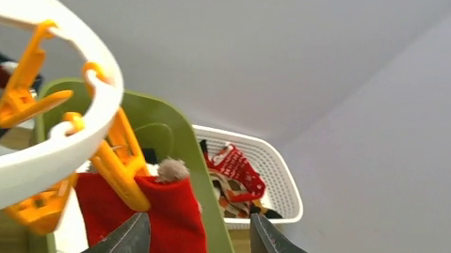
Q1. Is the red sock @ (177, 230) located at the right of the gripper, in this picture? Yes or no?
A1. No.

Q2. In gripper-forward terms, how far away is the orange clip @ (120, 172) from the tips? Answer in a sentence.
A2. Ignoring sideways offset, the orange clip @ (120, 172) is ahead of the fingertips along the tool axis by 0.039 meters.

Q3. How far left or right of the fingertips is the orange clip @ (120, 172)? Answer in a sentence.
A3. The off-center distance of the orange clip @ (120, 172) from the gripper centerline is 0.041 meters left.

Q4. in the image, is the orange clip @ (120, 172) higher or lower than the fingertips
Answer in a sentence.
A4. In the image, the orange clip @ (120, 172) appears higher than the fingertips.

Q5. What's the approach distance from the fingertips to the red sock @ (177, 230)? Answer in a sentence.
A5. Depth-wise, along the approach, the red sock @ (177, 230) lies in front of the fingers by 0.021 meters.

